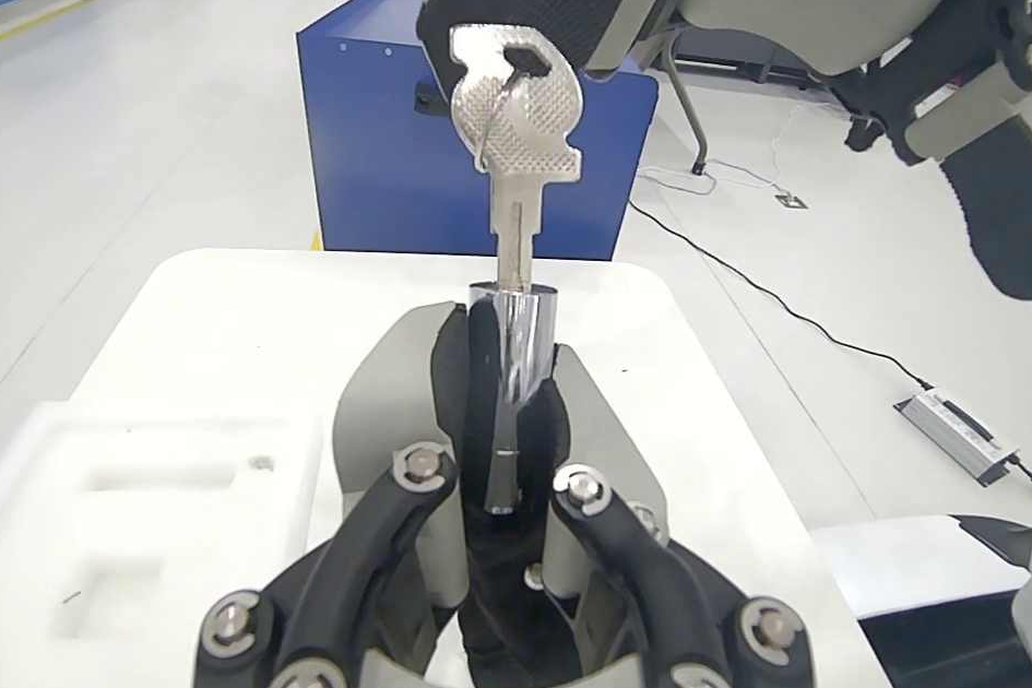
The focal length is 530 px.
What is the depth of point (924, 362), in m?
1.63
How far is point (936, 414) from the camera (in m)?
1.34
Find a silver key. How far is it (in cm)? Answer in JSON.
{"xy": [513, 119], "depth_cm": 10.6}
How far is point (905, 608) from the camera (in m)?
0.61
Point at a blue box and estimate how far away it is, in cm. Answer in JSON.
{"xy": [401, 184], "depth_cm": 65.1}
